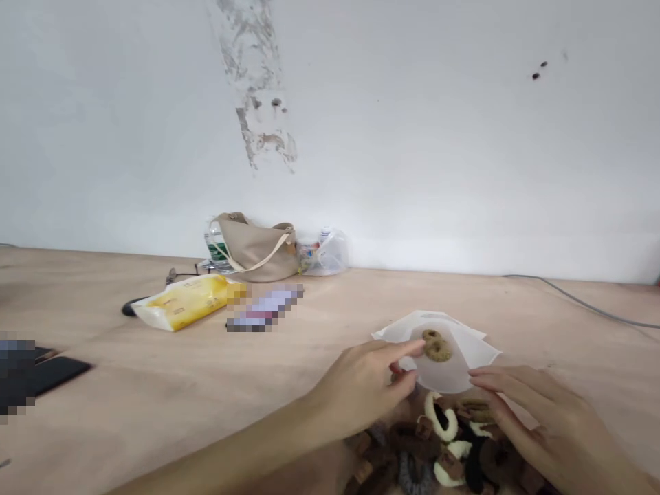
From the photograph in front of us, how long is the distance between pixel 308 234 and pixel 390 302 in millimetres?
356

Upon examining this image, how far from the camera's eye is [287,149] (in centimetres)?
60.8

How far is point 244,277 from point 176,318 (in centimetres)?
20.7

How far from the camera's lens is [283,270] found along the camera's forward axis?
0.652 meters

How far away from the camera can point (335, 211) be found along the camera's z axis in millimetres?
626

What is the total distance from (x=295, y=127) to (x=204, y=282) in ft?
1.729

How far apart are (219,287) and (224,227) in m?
0.194

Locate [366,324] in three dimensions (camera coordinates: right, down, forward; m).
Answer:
(0.070, 0.194, 0.403)

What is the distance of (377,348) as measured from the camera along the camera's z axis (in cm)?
20.6

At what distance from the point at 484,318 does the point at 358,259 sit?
1.280 feet

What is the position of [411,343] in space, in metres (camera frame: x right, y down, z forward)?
(0.085, 0.135, 0.215)

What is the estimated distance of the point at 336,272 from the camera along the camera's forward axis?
2.050 feet

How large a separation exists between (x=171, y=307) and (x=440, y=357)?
1.546ft

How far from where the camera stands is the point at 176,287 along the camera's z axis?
506mm

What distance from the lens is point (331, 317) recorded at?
0.437 metres

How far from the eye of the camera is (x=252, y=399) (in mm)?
299

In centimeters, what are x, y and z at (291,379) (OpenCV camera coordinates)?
(-4.9, 24.3, 32.1)

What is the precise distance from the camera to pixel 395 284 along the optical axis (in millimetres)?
532
